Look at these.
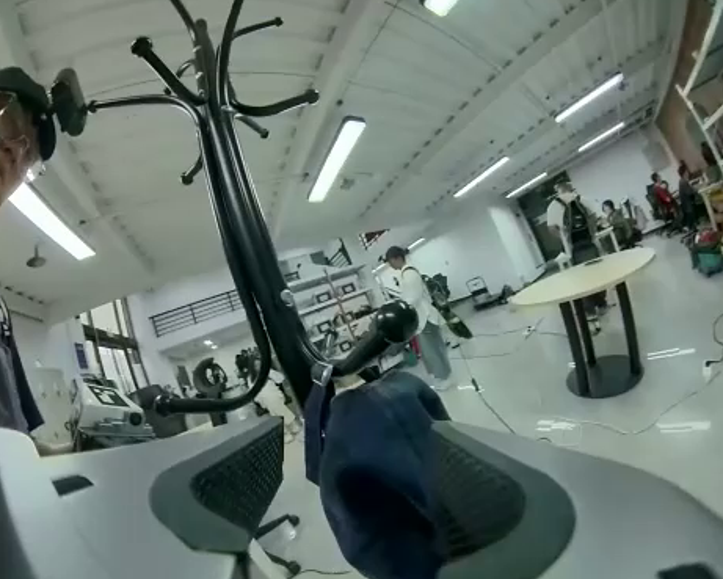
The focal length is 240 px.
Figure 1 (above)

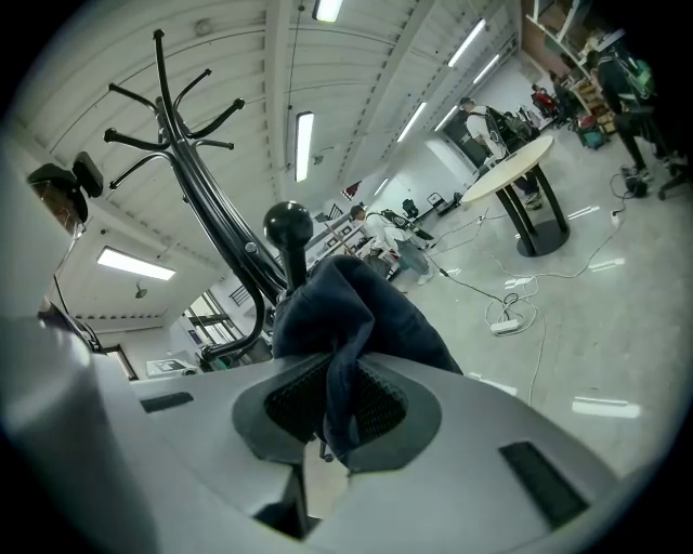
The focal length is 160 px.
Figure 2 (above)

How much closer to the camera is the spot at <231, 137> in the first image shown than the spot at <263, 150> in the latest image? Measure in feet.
5.2 feet
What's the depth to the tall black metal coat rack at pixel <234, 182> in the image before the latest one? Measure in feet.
0.7 feet
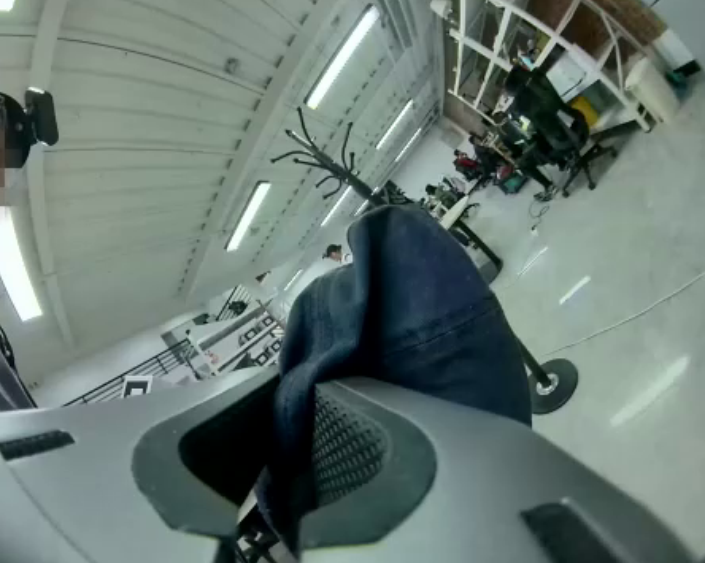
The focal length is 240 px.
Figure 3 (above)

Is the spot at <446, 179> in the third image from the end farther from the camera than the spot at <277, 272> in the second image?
Yes
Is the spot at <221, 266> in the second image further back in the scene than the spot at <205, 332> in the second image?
No
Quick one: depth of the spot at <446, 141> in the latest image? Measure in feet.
18.2 feet
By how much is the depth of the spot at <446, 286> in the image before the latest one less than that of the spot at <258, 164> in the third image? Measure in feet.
2.7 feet
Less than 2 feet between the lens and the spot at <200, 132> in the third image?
No
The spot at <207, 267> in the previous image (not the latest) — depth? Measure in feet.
8.4 feet
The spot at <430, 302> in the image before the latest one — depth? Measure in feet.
6.0 feet
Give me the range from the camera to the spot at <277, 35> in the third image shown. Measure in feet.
4.5 feet
